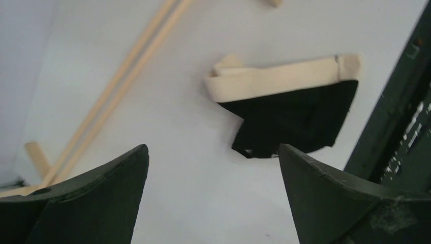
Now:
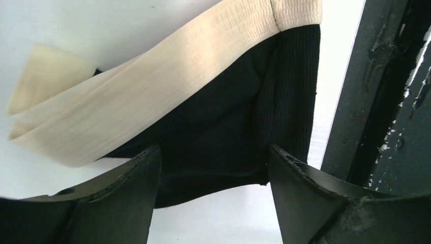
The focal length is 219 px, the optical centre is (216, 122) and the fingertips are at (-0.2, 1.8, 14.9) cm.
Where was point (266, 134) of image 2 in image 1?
[316, 123]
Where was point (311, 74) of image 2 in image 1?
[348, 102]
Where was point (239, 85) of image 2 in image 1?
[311, 96]
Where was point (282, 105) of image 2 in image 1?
[328, 112]
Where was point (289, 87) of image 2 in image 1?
[335, 105]
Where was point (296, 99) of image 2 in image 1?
[336, 111]
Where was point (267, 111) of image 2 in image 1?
[320, 113]
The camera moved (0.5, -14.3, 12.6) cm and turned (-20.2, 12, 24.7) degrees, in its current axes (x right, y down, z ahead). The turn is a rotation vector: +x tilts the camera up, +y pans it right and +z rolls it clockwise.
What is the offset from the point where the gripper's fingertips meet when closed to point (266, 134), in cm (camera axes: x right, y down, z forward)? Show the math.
Same point in image 1: (316, 123)
Lens distortion: small
Corrected for the turn = (316, 123) rotated by (20.2, -12, -24.7) degrees = (247, 13)
Parallax in y = 13 - 134 = -121 px
Pixels from centre = 13 - 122 = -109 px
Depth = (focal length · move down - pixels from centre · move ahead) / parallax = (219 · (-14.3) - (-109) · 12.6) / (-121) = (-3131.7 - (-1373.4)) / (-121) = -1758.3 / (-121) = 14.5 cm
Right of the camera = (x - centre x) · depth / focal length = (266 - 216) · 14.5 / 219 = 3.3 cm
Down from the camera = (y - centre y) · depth / focal length = (134 - 122) · 14.5 / 219 = 0.8 cm
From the fingertips = (right, down, depth) - fingertips = (3.3, 0.8, 14.5) - (-0.2, 1.8, 14.9) = (3.5, -1.0, -0.4) cm
Between the fingers? maybe
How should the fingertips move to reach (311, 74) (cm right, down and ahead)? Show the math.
Same point in image 1: (348, 102)
Lens distortion: small
Corrected for the turn = (348, 102) rotated by (20.2, -12, -24.7) degrees = (269, -22)
Parallax in y = -22 - 74 = -96 px
Pixels from centre = -22 - 122 = -144 px
Depth = (focal length · move down - pixels from centre · move ahead) / parallax = (219 · (-14.3) - (-144) · 12.6) / (-96) = (-3131.7 - (-1814.4)) / (-96) = -1317.3 / (-96) = 13.7 cm
Right of the camera = (x - centre x) · depth / focal length = (311 - 216) · 13.7 / 219 = 5.9 cm
Down from the camera = (y - centre y) · depth / focal length = (74 - 122) · 13.7 / 219 = -3.0 cm
From the fingertips = (right, down, depth) - fingertips = (5.9, -3.0, 13.7) - (-0.2, 1.8, 14.9) = (6.1, -4.8, -1.2) cm
Between the fingers? no
